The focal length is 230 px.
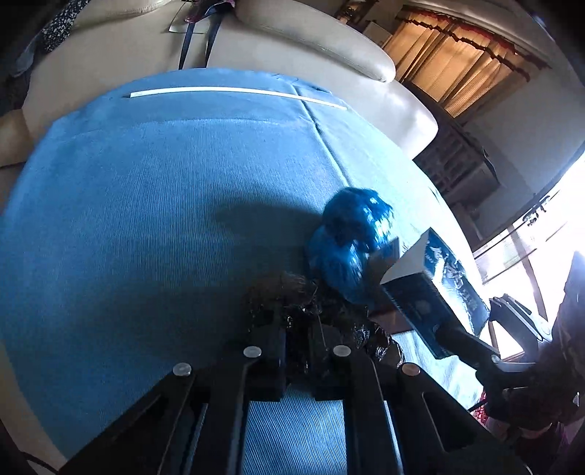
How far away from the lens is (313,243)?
196mm

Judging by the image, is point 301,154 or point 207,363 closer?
point 207,363

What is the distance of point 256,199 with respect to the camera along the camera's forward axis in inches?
8.77

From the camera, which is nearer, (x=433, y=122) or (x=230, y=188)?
(x=230, y=188)

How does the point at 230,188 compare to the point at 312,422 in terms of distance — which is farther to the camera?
the point at 230,188

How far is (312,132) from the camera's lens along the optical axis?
0.368 m

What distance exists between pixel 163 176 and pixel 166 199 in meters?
0.031

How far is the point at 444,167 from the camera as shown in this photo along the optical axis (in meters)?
1.602

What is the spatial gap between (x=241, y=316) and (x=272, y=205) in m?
0.121

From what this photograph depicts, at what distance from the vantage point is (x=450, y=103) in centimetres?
188.1

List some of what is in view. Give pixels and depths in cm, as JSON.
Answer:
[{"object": "blue cloth", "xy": [146, 219], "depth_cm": 15.8}, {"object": "blue wrapper", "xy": [347, 249], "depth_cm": 17.9}]

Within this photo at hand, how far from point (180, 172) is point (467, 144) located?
216.3 cm

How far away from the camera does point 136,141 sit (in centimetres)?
19.1

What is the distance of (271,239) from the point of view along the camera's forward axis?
20.6cm

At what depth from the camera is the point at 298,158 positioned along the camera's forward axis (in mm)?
299

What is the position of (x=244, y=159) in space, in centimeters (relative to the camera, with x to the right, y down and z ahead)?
(-5.6, -10.9, 24.8)

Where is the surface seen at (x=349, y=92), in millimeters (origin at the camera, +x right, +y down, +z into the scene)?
(188, -517, 584)

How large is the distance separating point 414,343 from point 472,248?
4.981ft
